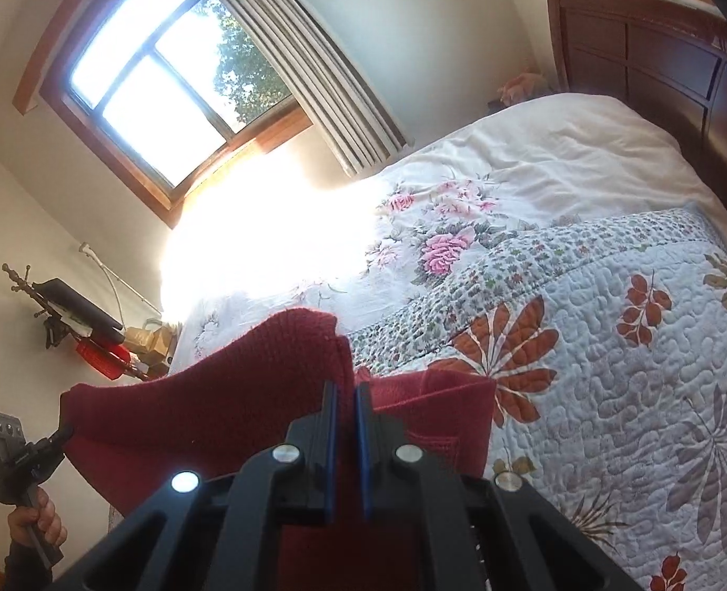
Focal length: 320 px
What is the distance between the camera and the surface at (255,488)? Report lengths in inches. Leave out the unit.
2.6
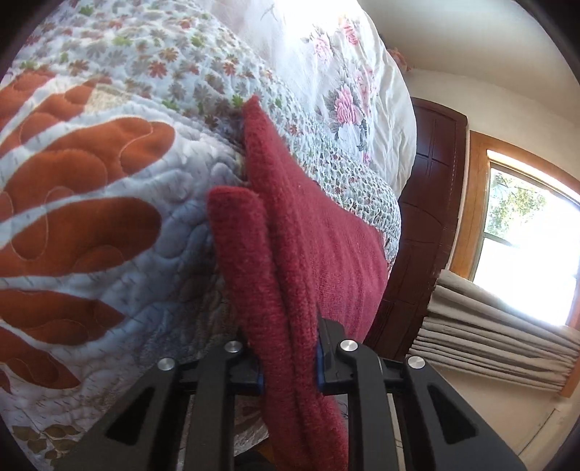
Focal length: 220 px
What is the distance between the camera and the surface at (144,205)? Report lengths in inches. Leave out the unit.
2.9
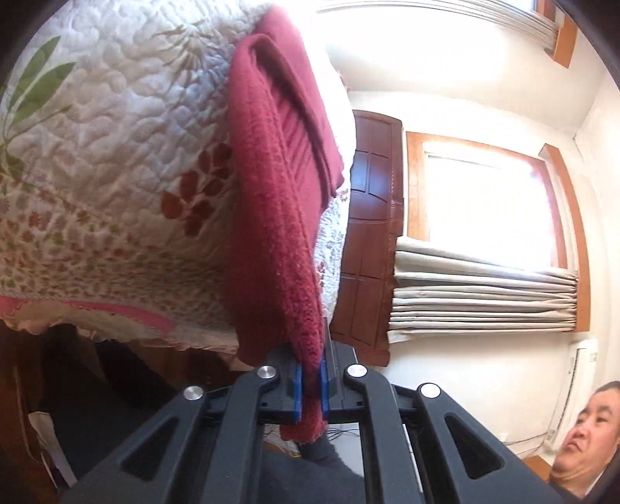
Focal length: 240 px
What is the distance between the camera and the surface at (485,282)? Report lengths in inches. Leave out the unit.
44.1
